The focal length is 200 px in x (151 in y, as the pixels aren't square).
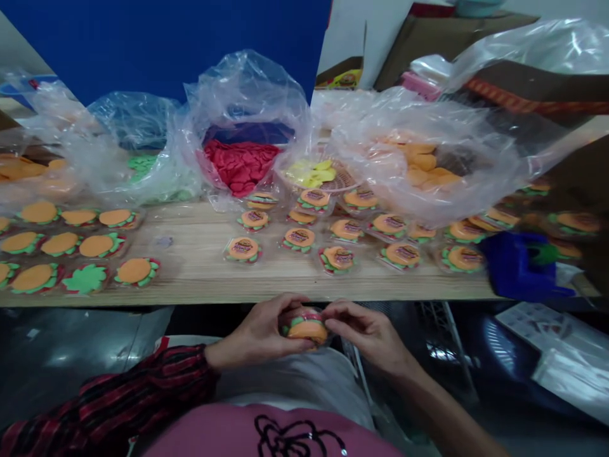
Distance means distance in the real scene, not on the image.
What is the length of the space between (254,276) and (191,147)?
37.5 centimetres

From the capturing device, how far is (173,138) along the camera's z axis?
14.26 inches

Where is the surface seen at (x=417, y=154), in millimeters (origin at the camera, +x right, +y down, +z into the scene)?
(282, -252, 585)

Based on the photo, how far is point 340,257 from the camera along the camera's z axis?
1.235 ft

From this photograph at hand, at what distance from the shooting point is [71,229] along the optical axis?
33.4 cm

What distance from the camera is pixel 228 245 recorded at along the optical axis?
365mm

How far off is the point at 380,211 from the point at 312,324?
329mm

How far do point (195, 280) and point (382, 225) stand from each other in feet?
1.254

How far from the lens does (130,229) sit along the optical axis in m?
0.371

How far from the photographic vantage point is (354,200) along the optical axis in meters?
0.432

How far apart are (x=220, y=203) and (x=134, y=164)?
356mm

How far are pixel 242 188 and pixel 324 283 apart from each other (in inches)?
13.46

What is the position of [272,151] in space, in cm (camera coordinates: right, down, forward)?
(-9.4, -29.7, 57.3)

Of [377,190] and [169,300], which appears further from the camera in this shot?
[377,190]

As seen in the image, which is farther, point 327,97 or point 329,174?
point 327,97

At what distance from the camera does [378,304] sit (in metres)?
0.875

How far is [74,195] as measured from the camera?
0.371 meters

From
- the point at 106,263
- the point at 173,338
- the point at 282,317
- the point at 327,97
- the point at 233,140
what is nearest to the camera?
the point at 282,317

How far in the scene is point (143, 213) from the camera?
1.279 ft

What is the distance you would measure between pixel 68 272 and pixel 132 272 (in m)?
0.139

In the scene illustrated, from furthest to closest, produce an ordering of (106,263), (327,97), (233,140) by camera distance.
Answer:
(327,97), (233,140), (106,263)

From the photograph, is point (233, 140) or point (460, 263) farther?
point (233, 140)

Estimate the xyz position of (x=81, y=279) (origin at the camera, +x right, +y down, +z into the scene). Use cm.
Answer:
(-39.8, 12.1, 28.1)
